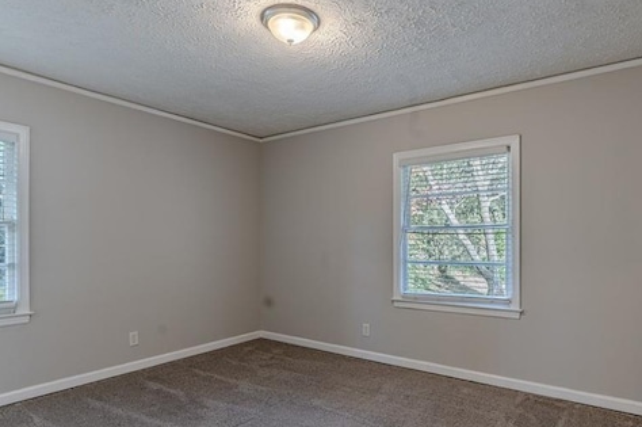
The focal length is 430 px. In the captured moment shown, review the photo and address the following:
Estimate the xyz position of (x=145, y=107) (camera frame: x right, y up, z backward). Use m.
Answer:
(-1.71, 1.03, -4.36)

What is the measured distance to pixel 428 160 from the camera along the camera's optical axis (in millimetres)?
4063

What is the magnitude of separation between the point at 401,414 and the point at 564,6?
281cm

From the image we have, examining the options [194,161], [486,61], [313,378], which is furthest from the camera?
[194,161]

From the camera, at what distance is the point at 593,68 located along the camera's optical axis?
3176mm

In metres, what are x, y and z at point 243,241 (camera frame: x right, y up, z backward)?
(-0.94, -0.36, -5.30)

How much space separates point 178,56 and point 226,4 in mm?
879

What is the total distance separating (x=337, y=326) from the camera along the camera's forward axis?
4676 mm

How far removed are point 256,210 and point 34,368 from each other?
9.09ft

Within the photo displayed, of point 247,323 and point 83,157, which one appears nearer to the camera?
point 83,157

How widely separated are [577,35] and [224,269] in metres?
4.05

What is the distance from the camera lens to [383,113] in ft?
14.4

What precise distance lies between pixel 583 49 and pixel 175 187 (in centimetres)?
384

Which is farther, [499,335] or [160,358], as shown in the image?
[160,358]

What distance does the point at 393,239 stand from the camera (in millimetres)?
4283

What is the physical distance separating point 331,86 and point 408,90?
680 mm

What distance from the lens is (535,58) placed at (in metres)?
3.06

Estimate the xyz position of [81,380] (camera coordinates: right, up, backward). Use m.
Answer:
(-2.04, -1.44, -3.76)

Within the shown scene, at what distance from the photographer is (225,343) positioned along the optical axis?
4962 millimetres

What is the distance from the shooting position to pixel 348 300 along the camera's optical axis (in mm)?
4606

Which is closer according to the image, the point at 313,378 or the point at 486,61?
the point at 486,61

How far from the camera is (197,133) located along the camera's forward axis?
4.85m

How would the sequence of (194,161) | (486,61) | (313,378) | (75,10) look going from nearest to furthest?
(75,10)
(486,61)
(313,378)
(194,161)
